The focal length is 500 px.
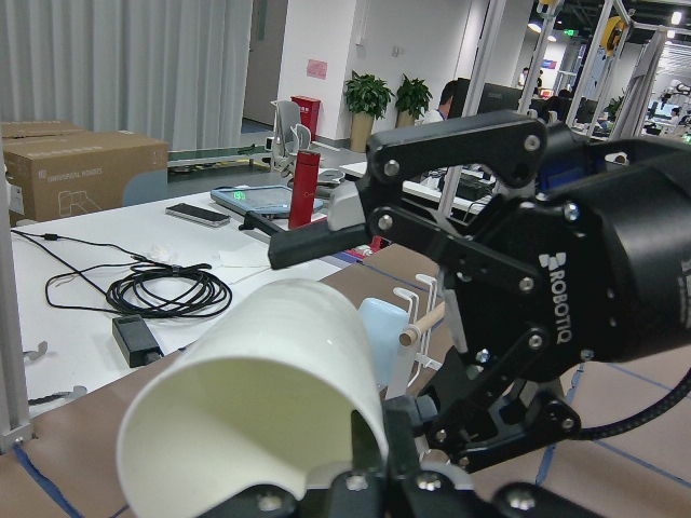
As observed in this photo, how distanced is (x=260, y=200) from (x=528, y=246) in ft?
4.529

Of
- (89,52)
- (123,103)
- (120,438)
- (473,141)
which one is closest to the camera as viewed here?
(120,438)

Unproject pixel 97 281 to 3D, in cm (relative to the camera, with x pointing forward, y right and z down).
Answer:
(97.5, -48.8, 3.9)

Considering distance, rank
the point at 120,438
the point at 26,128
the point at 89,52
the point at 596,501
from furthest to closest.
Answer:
the point at 89,52
the point at 26,128
the point at 596,501
the point at 120,438

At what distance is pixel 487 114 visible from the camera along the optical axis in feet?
0.588

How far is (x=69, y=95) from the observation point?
11.080 feet

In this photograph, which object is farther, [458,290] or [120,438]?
[458,290]

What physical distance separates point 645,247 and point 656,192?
0.070 feet

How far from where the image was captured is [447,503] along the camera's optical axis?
10.6 centimetres

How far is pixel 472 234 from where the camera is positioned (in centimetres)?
18.9

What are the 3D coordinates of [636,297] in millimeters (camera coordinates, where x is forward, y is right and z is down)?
(165, 95, 12)

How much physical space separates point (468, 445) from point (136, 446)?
13.3cm

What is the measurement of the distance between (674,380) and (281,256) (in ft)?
3.016

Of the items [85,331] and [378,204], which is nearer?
[378,204]

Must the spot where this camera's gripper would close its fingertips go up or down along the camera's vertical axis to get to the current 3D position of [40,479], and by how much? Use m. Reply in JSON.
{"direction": "down", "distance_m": 0.148}

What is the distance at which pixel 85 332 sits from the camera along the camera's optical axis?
81.9 centimetres

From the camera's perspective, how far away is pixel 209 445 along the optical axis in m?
0.175

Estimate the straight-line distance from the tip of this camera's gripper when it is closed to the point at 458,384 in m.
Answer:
0.057

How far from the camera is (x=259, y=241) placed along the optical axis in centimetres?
129.6

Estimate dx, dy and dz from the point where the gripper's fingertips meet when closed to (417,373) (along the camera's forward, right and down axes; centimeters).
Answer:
(56.2, 8.7, 10.6)

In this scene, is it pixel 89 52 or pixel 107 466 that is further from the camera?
pixel 89 52

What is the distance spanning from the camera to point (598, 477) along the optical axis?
0.607 m

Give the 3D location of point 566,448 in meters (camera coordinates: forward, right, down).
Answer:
(0.647, 0.282, 0.243)

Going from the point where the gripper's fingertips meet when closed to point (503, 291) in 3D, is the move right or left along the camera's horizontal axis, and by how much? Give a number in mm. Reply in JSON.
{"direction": "right", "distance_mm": 45}

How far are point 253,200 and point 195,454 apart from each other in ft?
4.500

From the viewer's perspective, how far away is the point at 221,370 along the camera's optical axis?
0.193m

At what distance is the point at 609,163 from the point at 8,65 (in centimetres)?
370.7
